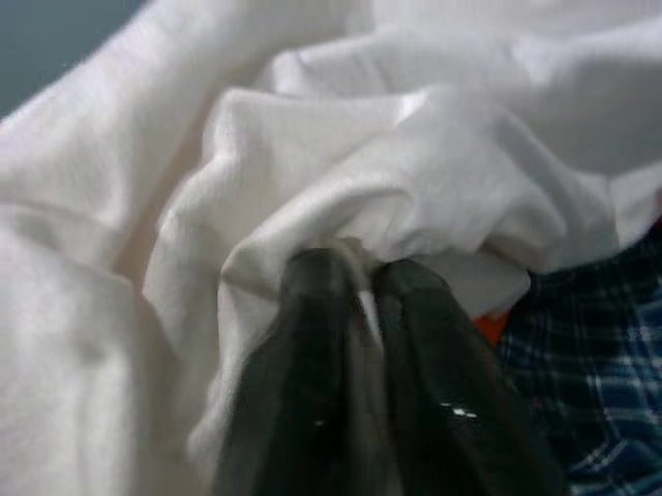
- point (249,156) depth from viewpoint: 9.3 cm
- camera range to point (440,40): 11.1 cm
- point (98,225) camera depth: 8.4 cm
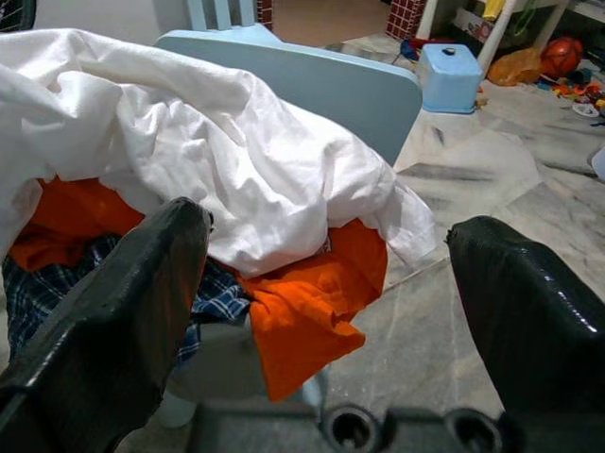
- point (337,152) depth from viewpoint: 32.8 cm
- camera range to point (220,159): 32.3 cm
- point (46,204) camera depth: 30.4 cm
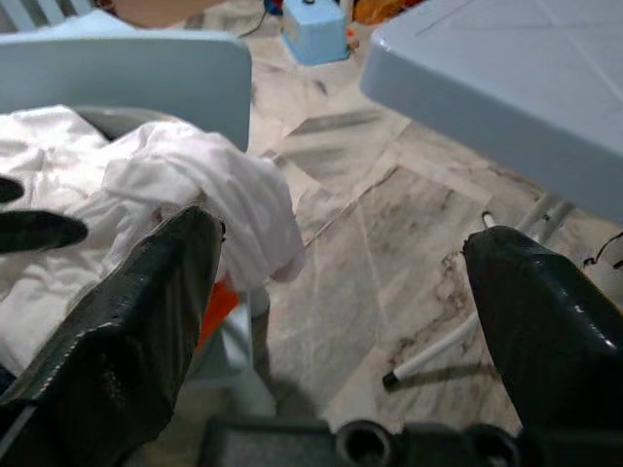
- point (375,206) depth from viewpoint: 113.6 cm
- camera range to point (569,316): 6.3 cm
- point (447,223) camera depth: 110.5 cm
